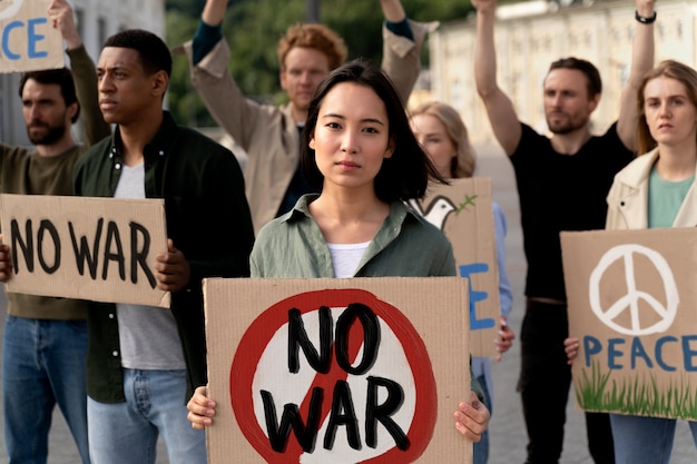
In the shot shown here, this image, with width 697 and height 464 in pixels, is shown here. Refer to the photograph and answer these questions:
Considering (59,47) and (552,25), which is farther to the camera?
(552,25)

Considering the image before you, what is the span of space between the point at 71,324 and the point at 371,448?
1.82 meters

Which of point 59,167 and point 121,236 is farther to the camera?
point 59,167

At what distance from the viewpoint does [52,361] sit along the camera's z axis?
3.85 meters

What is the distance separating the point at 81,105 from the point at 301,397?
1.93 m

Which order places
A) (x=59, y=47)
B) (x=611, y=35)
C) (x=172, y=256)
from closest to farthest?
(x=172, y=256) → (x=59, y=47) → (x=611, y=35)

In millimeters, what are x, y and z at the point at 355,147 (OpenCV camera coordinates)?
(16, -185, 2408)

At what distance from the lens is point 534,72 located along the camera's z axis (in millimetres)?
64000

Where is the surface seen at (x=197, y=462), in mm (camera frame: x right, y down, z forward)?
(-433, 661, 3152)

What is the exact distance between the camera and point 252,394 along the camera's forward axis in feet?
7.78

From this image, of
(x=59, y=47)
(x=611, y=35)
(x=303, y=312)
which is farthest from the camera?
(x=611, y=35)

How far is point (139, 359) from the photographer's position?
10.4 feet

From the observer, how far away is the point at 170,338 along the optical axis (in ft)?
10.5

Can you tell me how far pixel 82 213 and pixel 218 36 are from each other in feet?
5.00

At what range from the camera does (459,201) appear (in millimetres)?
4066

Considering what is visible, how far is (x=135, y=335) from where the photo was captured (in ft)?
10.5

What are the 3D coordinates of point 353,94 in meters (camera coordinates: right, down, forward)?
(0.01, -0.31, 2.46)

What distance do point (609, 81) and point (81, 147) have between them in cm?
5561

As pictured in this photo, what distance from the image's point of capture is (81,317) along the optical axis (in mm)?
3844

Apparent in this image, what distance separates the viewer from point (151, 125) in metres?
3.30

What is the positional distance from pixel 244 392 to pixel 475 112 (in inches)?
2651

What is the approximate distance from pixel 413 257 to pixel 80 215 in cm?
122
